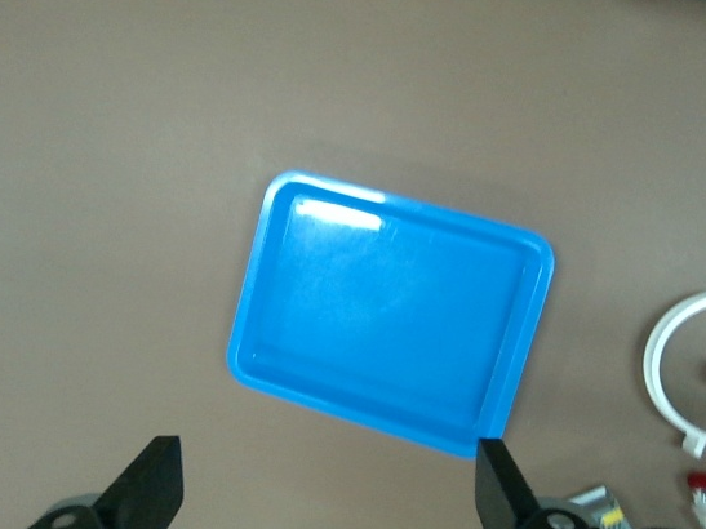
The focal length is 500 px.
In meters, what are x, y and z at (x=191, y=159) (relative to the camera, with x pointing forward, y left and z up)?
(0.626, 0.200, 0.130)

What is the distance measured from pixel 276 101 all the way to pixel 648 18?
420 mm

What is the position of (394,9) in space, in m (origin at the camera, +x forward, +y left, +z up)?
(0.577, -0.047, 0.292)

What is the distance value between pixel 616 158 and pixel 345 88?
0.314 m

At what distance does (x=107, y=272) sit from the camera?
25.69 inches

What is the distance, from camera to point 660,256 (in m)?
0.540

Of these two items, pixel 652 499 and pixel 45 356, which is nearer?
pixel 652 499

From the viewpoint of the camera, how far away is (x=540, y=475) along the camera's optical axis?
0.573 meters

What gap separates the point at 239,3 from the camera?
0.607 m

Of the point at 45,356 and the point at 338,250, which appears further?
the point at 45,356

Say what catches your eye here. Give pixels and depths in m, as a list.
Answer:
- tray [387,309]: 0.593 m

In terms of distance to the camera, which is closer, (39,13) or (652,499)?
(652,499)

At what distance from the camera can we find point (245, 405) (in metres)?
0.629

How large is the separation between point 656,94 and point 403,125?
27.4cm

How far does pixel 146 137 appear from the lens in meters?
0.635

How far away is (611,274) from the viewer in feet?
1.803

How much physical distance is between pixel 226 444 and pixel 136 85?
0.468 metres

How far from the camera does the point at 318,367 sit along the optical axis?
610 mm
